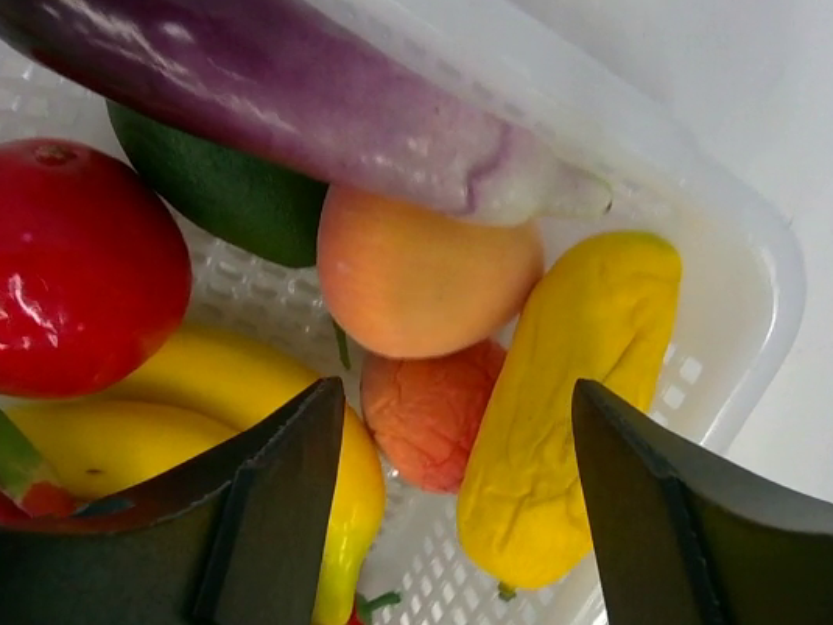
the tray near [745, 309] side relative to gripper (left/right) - Right.
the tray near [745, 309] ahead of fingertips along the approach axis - 36 millimeters.
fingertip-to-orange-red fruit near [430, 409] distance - 65 millimeters.
